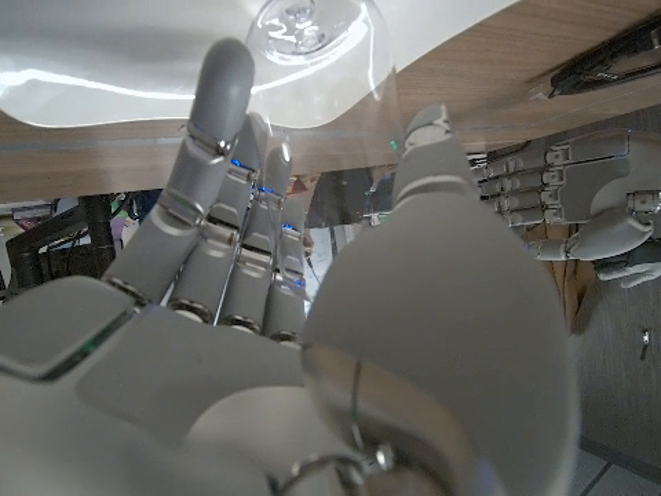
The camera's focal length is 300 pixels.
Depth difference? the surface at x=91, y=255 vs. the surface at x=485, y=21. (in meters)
0.503 m
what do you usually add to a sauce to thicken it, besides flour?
Cornstarch
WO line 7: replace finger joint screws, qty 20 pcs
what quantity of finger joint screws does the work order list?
The work order lists 20 pcs.
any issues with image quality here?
Yes, it's a bit soft and grainy, with bright reflections on the white surface.
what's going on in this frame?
A grey robotic hand fills the foreground with its thumb and fingers around a clear, see-through object, next to a wood-look table with a glossy white surface, and another robotic hand is visible on the right.
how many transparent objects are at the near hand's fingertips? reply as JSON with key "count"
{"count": 1}
